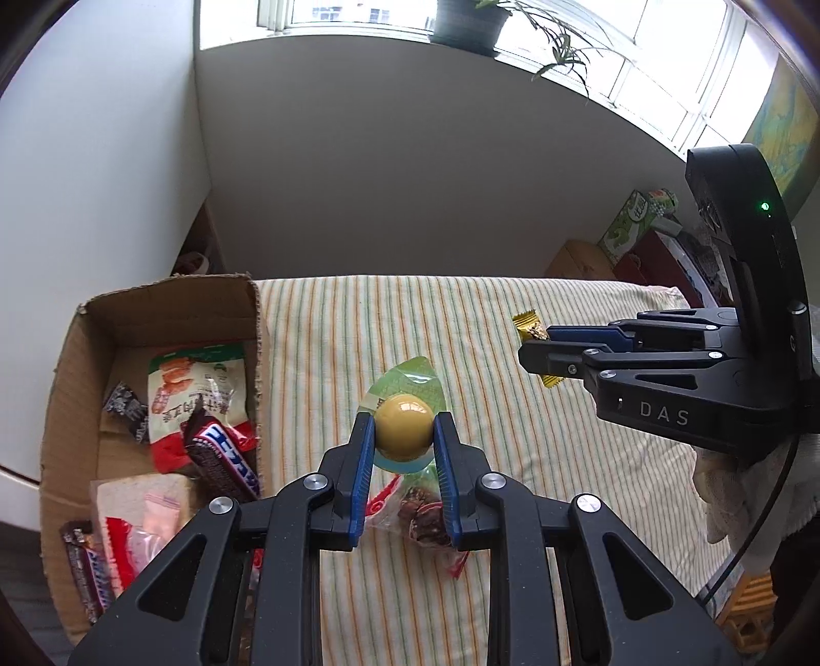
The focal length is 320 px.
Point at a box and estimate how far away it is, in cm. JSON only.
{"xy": [149, 329], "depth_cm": 18.9}
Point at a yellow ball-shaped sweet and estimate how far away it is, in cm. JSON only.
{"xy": [403, 419], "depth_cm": 11.2}
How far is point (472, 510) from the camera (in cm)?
7.0
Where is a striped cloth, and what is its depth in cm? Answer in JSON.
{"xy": [391, 604], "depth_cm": 14.2}
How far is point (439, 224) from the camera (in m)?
0.74
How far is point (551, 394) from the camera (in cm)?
24.6
